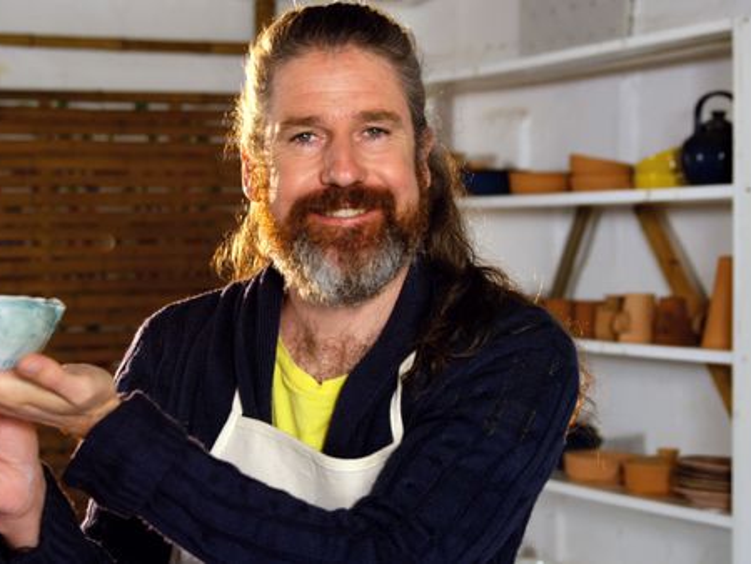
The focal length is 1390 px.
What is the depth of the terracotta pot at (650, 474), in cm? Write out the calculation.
Edges: (621, 476), (671, 476)
Real span ≈ 14.8 cm
Apparent span = 671 - 621 = 50 px
Distance = focal length × real span / apparent span = 1390 × 14.8 / 50 = 411.4 cm
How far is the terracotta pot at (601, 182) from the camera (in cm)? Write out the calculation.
Edges: (569, 182), (633, 182)
Real span ≈ 19.5 cm
Apparent span = 633 - 569 = 64 px
Distance = focal length × real span / apparent span = 1390 × 19.5 / 64 = 423.5 cm
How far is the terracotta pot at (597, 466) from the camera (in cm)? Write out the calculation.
Edges: (563, 463), (621, 468)
Real span ≈ 18.1 cm
Apparent span = √((621 - 563)² + (468 - 463)²) = 58 px
Distance = focal length × real span / apparent span = 1390 × 18.1 / 58 = 433.8 cm
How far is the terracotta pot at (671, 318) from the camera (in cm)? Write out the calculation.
Edges: (674, 295), (674, 346)
Real span ≈ 14.8 cm
Apparent span = 346 - 295 = 51 px
Distance = focal length × real span / apparent span = 1390 × 14.8 / 51 = 403.4 cm
